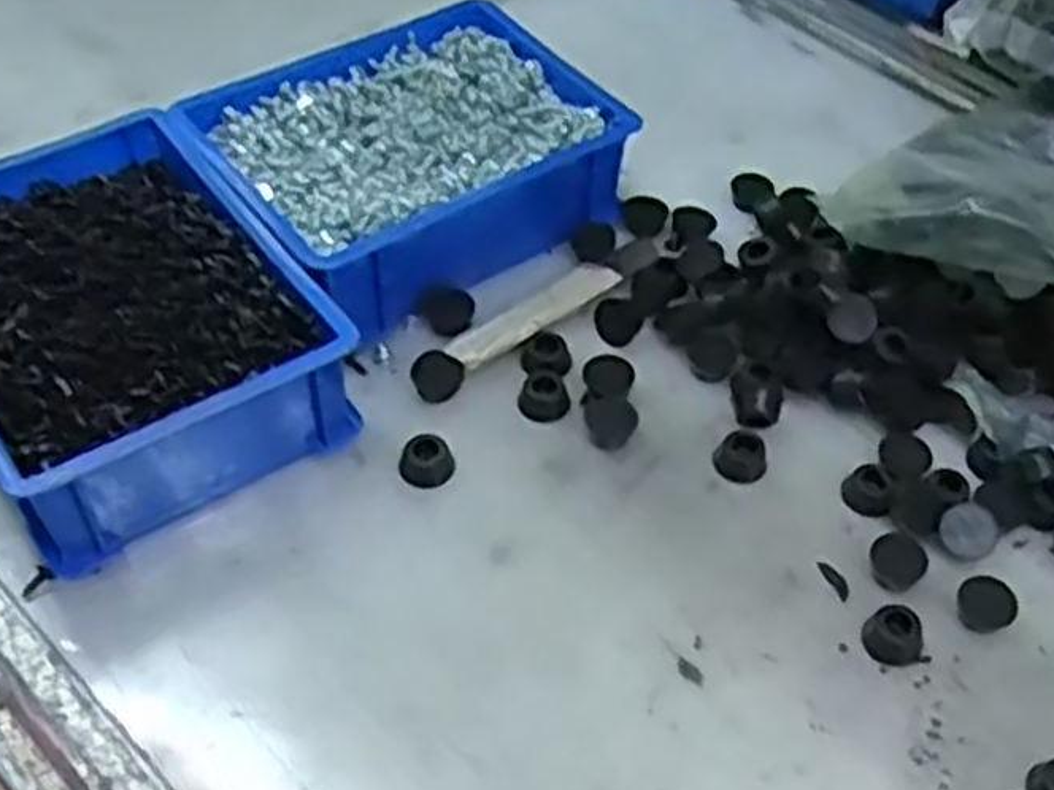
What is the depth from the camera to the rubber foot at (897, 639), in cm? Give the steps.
Opposite edges: (860, 635), (923, 635)
True span across the view ≈ 2.6 cm
Span in pixels = 923 − 860 = 63 px
Focal length ≈ 1150 px
Distance = focal length × true span / span in pixels = 1150 × 2.6 / 63 = 47.5 cm
